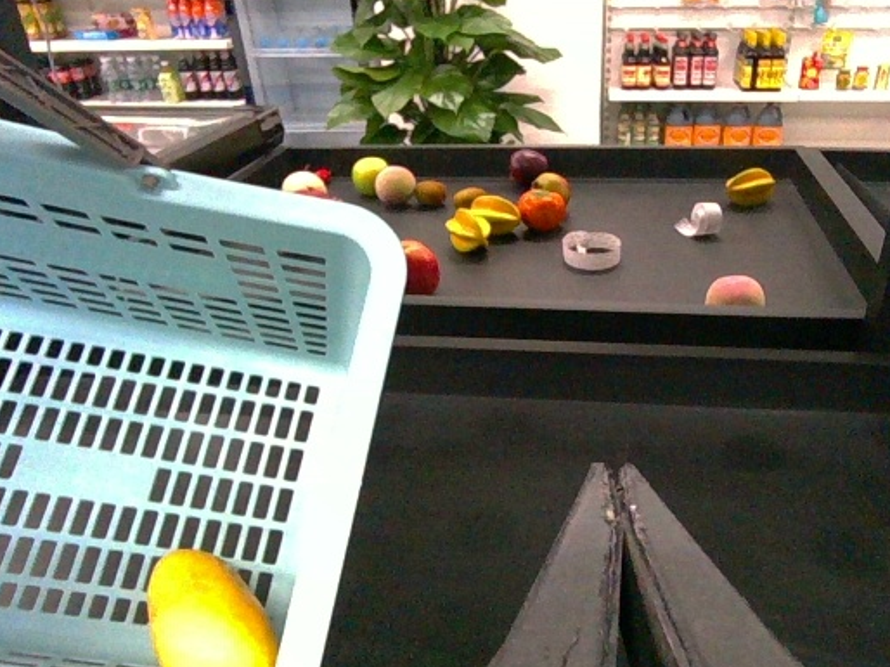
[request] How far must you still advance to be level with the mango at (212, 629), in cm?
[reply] 16
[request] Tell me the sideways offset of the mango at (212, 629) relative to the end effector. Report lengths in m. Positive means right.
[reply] -0.18
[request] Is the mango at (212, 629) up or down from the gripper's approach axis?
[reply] down
